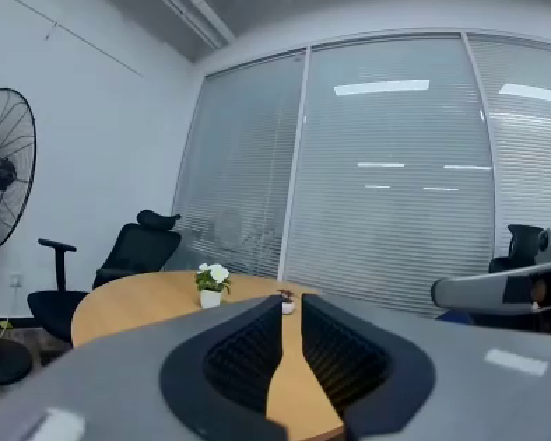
Question: Camera distance of the spot at column 327, row 150?
Answer: 1166 millimeters

Question: What depth would a depth sensor at the camera report for the spot at column 383, row 272?
Answer: 988 millimeters

Question: From where the camera sits, does the spot at column 115, row 224 lie nearer than the spot at column 344, row 273?
Answer: no

Question: Hey, which is nearer the camera, the spot at column 463, row 223 or the spot at column 223, row 262?
Answer: the spot at column 463, row 223

Question: Estimate the real-world distance between the spot at column 463, row 223 and the spot at column 223, row 262.
Answer: 1452 millimeters

